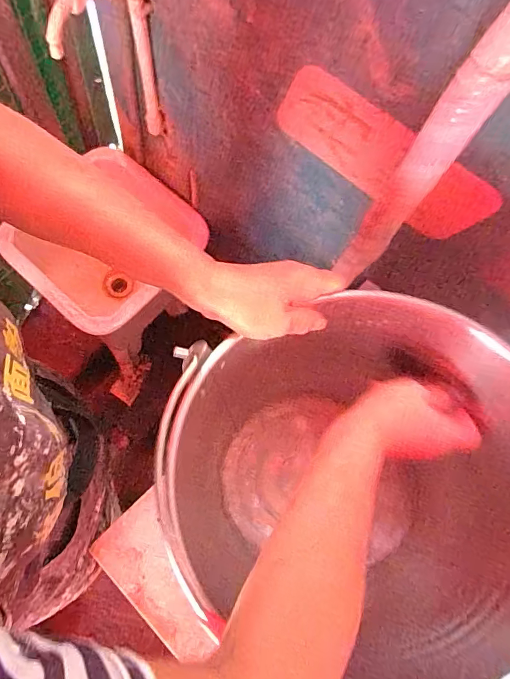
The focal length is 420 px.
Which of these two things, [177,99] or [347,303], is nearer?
[347,303]

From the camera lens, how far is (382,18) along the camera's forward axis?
42.6 centimetres

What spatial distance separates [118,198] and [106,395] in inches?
34.76

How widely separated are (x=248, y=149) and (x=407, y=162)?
32.0cm

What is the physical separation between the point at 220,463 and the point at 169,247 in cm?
33.4

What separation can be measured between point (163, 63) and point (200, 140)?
0.117 m

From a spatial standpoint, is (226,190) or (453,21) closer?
(453,21)

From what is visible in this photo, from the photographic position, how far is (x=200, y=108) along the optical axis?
672 mm

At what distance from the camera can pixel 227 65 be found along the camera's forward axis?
573mm

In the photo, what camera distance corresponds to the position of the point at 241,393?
22.96 inches

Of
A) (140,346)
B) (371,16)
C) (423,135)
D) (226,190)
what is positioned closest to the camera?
(423,135)

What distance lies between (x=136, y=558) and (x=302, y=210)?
1.794 feet

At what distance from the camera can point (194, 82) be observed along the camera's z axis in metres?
0.638

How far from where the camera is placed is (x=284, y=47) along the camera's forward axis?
0.505 meters

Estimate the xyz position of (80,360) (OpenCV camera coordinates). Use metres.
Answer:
(-0.491, 0.064, 1.091)

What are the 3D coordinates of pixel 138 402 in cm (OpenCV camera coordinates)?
(-33.8, 18.4, 112.6)

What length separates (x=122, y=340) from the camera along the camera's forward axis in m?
1.098

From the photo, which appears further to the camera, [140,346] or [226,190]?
[140,346]

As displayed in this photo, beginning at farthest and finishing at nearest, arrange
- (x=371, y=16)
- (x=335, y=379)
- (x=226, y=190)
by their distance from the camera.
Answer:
(x=226, y=190), (x=335, y=379), (x=371, y=16)

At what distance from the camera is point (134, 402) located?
1.123 m

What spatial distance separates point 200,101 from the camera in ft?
2.163

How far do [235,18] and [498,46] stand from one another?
1.088ft

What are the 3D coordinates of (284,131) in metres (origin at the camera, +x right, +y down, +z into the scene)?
(0.025, -0.262, 0.589)
